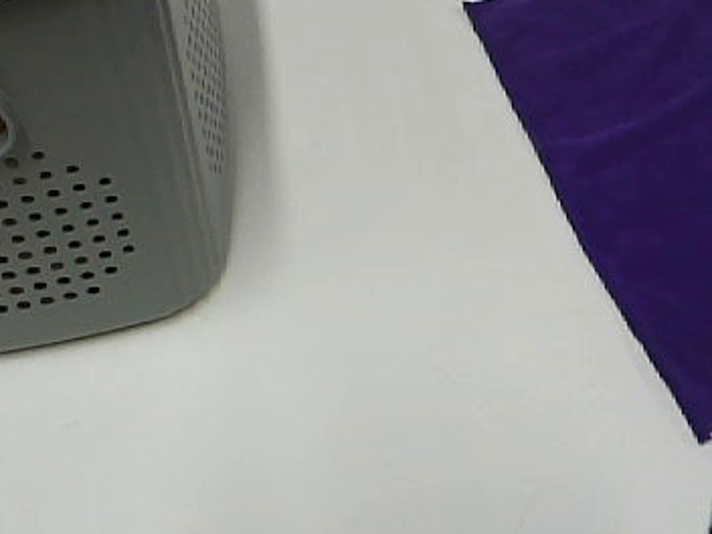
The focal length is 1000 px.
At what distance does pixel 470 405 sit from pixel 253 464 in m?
0.094

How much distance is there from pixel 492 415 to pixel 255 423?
0.100m

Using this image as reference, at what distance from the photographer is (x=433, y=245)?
48.6 cm

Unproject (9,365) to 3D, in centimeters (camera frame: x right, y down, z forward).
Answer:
(-16.0, 4.5, 45.4)

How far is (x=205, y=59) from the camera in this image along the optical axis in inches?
18.16

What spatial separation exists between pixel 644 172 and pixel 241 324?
21.7 cm

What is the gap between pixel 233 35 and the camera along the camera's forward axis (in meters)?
0.620

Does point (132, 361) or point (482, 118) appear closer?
point (132, 361)

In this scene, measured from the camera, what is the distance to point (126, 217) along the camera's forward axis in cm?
40.7

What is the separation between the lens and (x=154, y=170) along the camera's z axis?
0.397 metres

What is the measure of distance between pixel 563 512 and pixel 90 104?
0.236 m

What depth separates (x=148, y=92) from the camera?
1.215ft

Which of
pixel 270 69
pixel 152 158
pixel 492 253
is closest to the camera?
pixel 152 158

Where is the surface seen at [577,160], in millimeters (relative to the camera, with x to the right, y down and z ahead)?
(113, -54, 521)

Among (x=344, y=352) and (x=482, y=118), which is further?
(x=482, y=118)

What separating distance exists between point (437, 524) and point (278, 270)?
154 mm

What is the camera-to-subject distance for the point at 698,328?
44.3 centimetres

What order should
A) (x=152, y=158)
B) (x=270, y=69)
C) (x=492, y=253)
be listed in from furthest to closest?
(x=270, y=69), (x=492, y=253), (x=152, y=158)

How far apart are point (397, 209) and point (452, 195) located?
0.029 m

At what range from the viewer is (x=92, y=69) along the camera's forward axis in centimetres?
35.1

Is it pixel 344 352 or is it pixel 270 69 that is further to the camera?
pixel 270 69

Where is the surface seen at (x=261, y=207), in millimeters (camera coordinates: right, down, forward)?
(-49, -31, 513)

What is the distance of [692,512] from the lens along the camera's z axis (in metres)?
0.387
